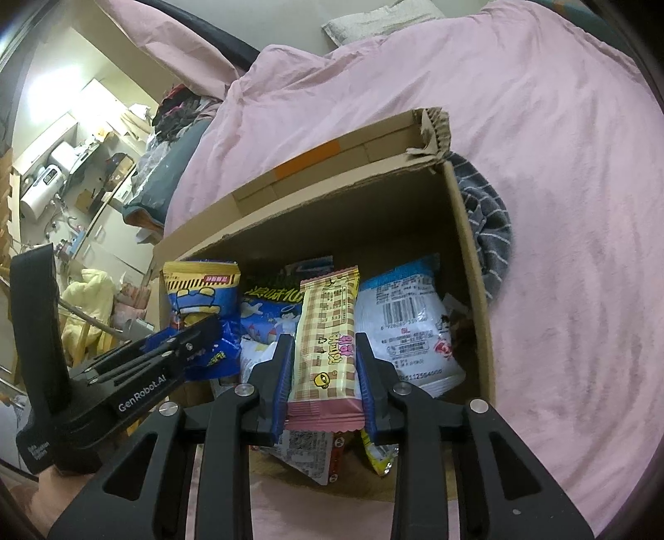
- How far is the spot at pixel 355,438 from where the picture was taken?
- around 0.165m
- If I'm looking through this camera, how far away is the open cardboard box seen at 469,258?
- around 0.105m
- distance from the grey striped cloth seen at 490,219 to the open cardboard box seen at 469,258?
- around 0.123m
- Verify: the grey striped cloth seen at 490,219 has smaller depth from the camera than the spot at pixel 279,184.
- yes
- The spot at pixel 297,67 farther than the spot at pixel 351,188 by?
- around 0.522m
